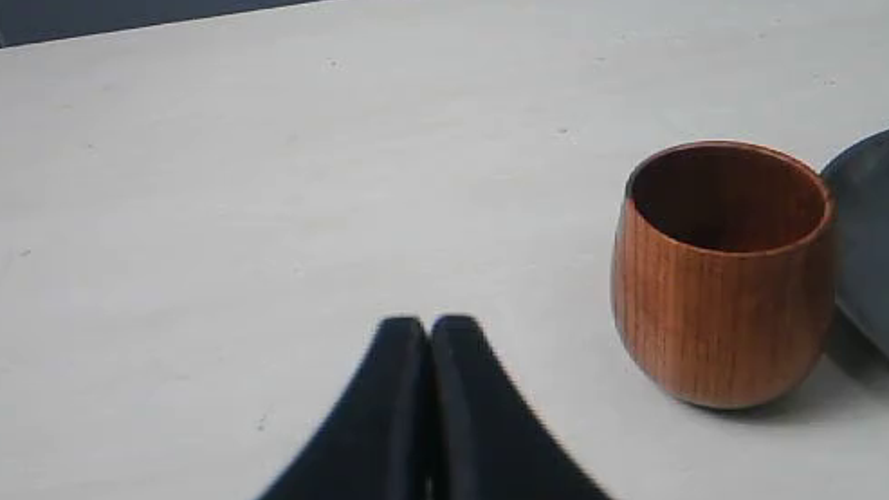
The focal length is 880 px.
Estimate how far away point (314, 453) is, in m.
0.082
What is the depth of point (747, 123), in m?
0.484
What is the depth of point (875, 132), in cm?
46.6
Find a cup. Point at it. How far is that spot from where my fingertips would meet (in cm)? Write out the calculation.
Where the fingertips would meet: at (428, 384), depth ~ 12.0 cm
Cup: at (725, 273), depth ~ 28.5 cm
Forward = object depth - fingertip depth = 28.5 - 12.0 = 16.5 cm
Right of the fingertips ~ 9.7 cm
Down from the fingertips ~ 0.8 cm
Straight-line distance = sqrt(forward**2 + right**2 + down**2) = sqrt(16.5**2 + 9.7**2 + 0.8**2) = 19.2 cm
